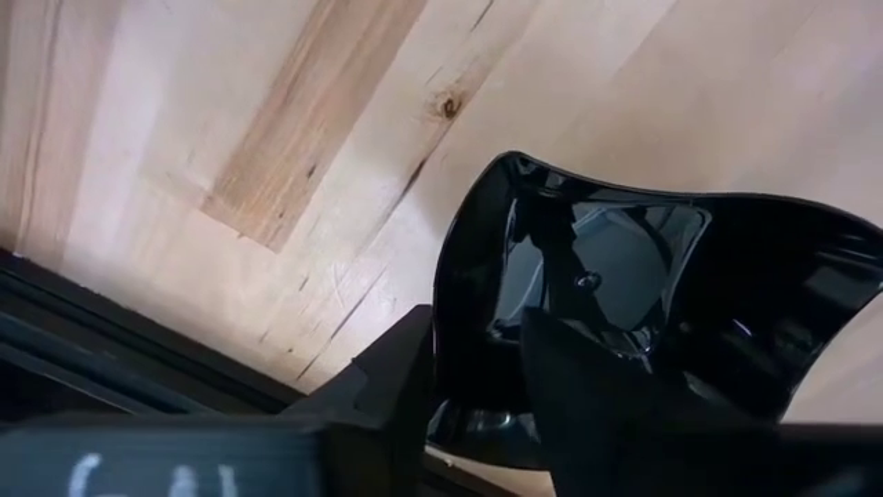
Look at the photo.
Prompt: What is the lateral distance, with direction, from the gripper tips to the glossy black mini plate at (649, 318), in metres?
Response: Right by 0.04 m.

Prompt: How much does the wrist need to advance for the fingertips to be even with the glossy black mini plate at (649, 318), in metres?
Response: Around 0.01 m.

